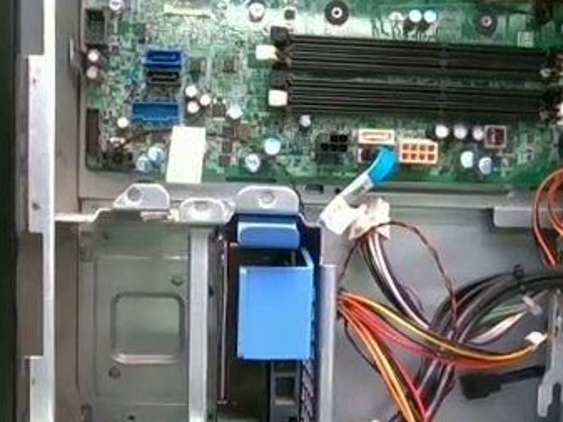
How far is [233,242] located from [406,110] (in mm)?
168

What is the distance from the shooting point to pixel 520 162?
1.113 feet

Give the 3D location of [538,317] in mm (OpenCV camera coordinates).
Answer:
(139, 58, 354)

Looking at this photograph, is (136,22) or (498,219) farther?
(498,219)

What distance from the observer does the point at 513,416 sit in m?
0.354

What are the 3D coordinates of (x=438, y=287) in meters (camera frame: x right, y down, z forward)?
(0.082, 0.040, 0.346)

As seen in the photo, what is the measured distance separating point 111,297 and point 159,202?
0.168m

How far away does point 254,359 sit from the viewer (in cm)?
18.3

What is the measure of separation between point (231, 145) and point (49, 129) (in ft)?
0.518

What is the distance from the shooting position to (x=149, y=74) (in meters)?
0.315

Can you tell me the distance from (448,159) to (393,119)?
3.4 cm

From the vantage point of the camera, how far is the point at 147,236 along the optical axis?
0.333 metres

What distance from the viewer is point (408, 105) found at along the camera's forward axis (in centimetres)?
32.6

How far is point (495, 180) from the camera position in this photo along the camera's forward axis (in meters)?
0.339

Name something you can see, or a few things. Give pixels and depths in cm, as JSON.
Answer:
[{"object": "disk", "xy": [276, 349], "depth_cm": 18.4}]

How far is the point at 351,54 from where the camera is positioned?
324 mm

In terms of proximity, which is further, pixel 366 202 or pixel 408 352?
pixel 366 202

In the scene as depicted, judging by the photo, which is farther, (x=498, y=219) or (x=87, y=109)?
(x=498, y=219)
